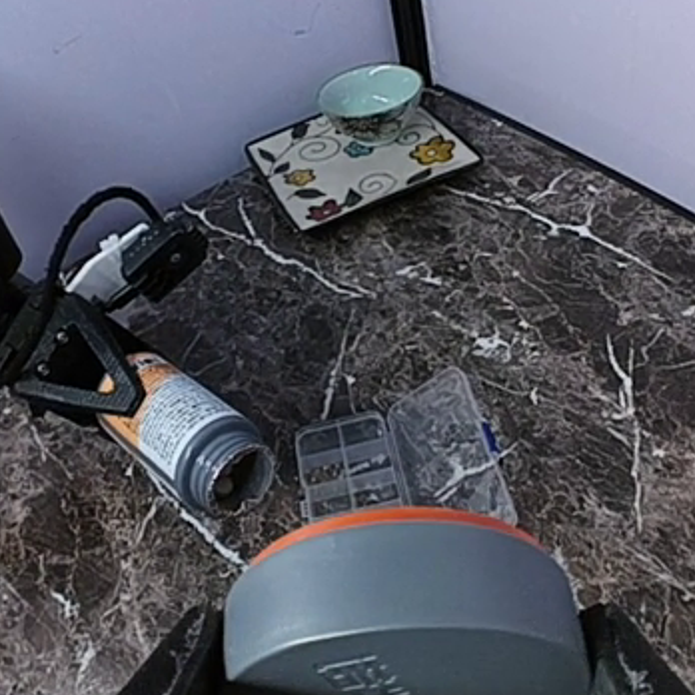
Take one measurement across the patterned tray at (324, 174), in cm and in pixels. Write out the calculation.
Physical size ≈ 20.7 cm
Opposite edges: (270, 190), (441, 124)
Size in the image = √((441 - 270)² + (190 - 124)²) = 183 px
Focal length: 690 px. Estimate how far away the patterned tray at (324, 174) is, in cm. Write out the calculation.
Depth = focal length × physical size / size in the image = 690 × 20.7 / 183 = 78.0 cm
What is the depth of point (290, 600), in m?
0.074
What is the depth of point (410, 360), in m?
0.536
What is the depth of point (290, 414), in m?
0.512
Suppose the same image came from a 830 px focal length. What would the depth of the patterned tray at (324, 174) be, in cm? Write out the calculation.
Depth = focal length × physical size / size in the image = 830 × 20.7 / 183 = 93.9 cm
